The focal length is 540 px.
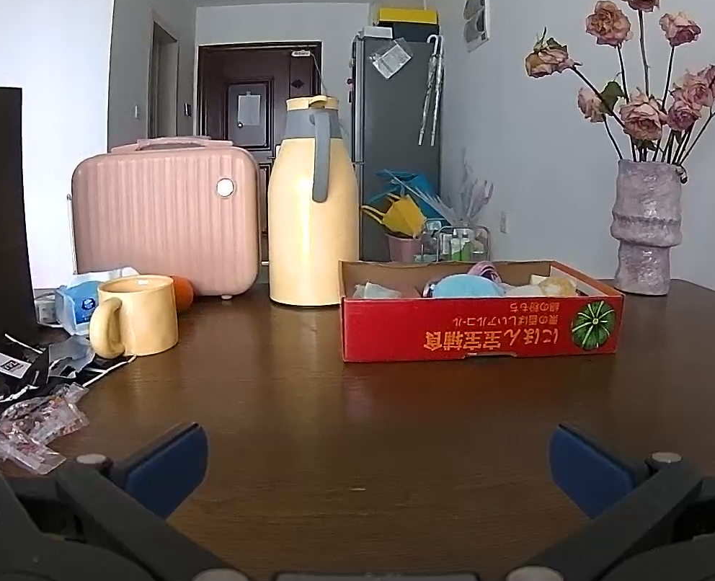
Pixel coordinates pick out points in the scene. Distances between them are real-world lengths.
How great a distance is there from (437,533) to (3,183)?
59.4 centimetres

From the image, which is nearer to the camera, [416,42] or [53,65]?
[53,65]

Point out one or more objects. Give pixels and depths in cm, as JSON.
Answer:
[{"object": "printed green pumpkin", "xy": [594, 324], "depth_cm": 57.6}, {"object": "dark brown wooden table", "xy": [384, 388], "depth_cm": 51.0}]

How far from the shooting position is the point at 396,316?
565 mm

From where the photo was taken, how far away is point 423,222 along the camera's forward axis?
2918 mm

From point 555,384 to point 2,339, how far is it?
24.43 inches

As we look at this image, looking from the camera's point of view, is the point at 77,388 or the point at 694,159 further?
the point at 694,159

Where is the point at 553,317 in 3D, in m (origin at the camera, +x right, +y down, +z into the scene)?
(0.217, 0.030, 0.572)

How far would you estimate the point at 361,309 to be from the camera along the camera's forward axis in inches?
22.09

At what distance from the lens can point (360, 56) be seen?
3201mm

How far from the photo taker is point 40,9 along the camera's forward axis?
2.486 m

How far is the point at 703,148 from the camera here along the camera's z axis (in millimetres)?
947

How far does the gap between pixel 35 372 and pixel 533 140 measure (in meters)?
1.874

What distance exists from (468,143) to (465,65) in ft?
1.477

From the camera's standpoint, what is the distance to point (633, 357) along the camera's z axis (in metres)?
0.576

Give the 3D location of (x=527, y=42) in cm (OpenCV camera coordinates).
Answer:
(65.5, -97.2, 187.1)

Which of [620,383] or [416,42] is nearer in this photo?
[620,383]

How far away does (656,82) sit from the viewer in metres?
1.084
